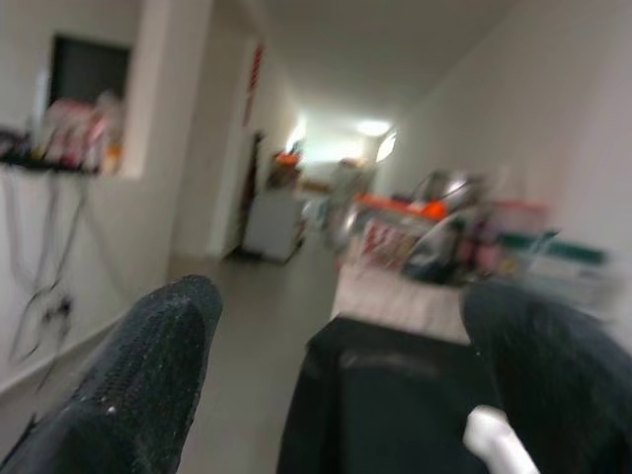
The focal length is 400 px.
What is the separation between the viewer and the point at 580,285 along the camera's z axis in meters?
0.85

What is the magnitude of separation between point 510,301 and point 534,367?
0.01 metres

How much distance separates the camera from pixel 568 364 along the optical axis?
6.9 cm

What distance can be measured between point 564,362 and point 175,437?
0.07 m

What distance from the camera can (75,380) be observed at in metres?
0.06

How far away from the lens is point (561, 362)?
0.07 metres

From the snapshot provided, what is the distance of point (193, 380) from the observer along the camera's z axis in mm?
82

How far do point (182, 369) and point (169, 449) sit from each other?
0.045 feet

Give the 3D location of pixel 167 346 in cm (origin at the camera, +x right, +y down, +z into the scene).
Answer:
(-2.6, 1.9, 7.1)

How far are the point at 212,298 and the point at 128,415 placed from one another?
0.117 feet

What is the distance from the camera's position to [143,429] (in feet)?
0.21

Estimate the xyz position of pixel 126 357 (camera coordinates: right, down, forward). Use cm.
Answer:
(-3.0, 1.9, 6.5)

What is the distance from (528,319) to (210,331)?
67 millimetres

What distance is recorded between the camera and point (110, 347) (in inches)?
2.69

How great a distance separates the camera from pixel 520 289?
8.5 cm

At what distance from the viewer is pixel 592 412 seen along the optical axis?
0.210 ft

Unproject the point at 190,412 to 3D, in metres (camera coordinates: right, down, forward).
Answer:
(-0.026, 0.035, 0.082)
